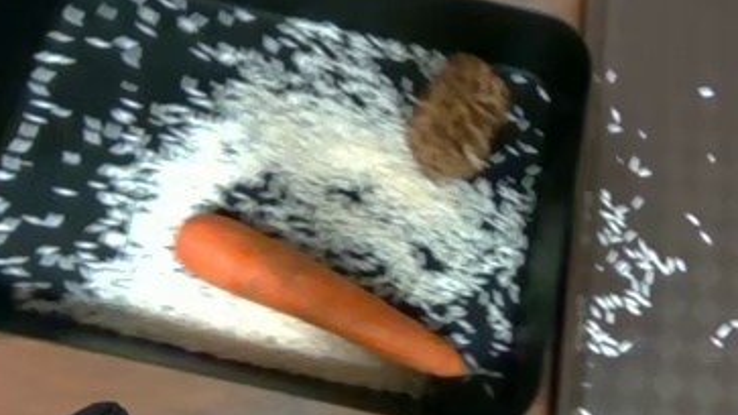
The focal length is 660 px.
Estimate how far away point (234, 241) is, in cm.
27.8
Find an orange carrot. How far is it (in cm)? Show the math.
Position in the image: (244, 261)
Edge pixels: (179, 232), (462, 360)
Size in the image = √((462 − 179)² + (360 − 232)²) = 311 px
Real size ≈ 13.2 cm
Distance from the camera = focal length × real size ÷ size in the image = 660 × 13.2 ÷ 311 = 28.0 cm
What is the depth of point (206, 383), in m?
0.290
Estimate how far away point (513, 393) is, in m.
0.286
